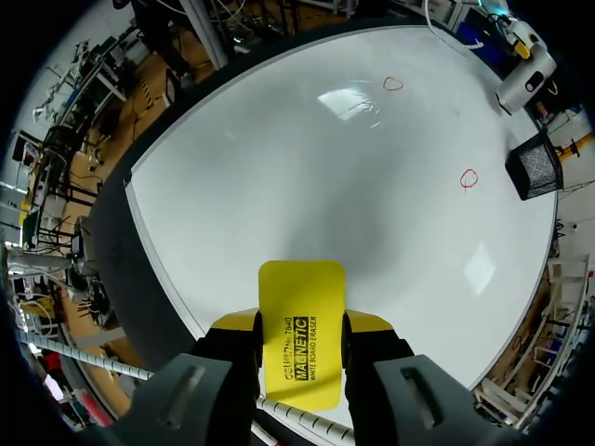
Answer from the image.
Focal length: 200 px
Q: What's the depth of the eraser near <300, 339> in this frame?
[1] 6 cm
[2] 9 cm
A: [2]
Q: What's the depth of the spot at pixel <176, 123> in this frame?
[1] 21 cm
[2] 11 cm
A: [1]
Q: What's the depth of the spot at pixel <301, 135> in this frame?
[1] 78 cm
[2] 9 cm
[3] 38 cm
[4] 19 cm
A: [4]
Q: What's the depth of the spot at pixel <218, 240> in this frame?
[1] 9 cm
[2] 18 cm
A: [2]
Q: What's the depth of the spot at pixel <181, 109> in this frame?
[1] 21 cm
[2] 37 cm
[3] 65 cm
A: [1]
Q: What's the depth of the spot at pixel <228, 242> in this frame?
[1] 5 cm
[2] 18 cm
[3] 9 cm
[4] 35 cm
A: [2]
